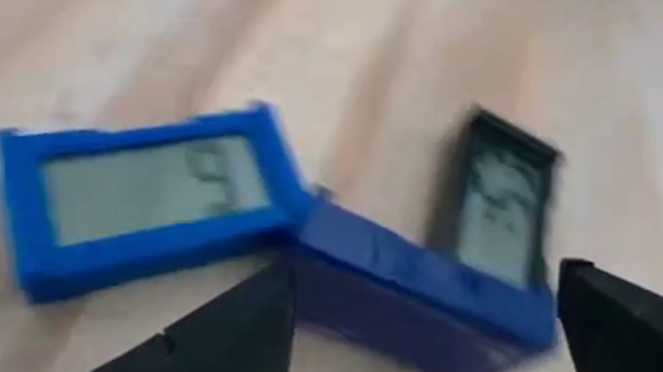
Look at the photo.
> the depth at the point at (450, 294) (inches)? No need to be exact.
5 inches
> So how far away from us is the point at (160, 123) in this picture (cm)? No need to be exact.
15 centimeters
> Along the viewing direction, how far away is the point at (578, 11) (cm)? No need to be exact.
26 centimeters
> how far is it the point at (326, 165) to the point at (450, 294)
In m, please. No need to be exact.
0.06 meters
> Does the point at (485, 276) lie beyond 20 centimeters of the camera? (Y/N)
N
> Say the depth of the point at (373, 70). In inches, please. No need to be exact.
8 inches
